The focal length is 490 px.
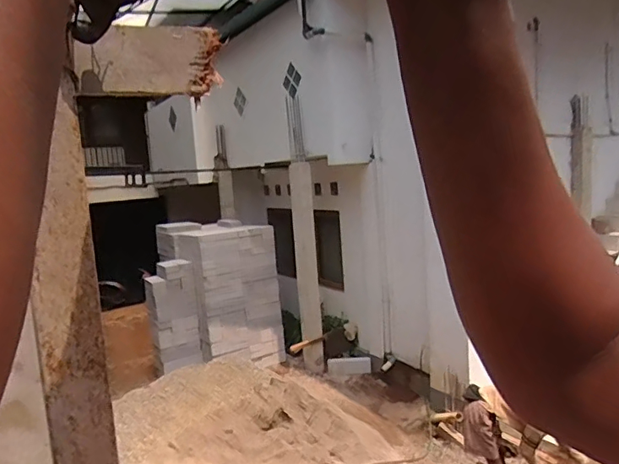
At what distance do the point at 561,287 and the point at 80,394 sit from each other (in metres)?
0.294

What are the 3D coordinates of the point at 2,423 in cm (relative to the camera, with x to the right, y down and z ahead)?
(-19.5, 12.2, 31.0)

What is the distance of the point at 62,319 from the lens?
299 mm

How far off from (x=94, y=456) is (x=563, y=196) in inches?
12.86

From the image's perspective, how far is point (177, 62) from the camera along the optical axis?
331 millimetres

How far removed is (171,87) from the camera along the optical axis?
1.078 ft

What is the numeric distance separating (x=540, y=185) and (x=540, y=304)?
0.066 m

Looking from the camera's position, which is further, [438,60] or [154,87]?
[154,87]

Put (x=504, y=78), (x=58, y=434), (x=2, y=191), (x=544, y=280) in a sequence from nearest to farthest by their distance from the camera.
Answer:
(x=2, y=191) < (x=504, y=78) < (x=544, y=280) < (x=58, y=434)

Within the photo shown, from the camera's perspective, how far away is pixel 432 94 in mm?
263

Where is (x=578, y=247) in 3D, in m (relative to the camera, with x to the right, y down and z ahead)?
(0.152, 0.009, 0.276)

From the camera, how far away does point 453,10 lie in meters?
0.233

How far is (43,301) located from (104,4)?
0.177 meters

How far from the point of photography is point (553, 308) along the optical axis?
271 millimetres

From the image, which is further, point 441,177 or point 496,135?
point 441,177

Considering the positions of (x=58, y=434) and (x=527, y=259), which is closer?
(x=527, y=259)

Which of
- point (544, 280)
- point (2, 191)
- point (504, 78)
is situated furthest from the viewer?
point (544, 280)

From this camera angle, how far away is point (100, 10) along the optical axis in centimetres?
27.6

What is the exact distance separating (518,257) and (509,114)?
0.263 feet

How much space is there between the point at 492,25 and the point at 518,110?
0.047 meters

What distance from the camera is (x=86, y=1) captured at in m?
0.271

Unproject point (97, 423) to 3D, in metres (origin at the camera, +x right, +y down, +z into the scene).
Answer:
(-0.135, 0.122, 0.310)

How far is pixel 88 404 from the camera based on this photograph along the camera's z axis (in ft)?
1.008
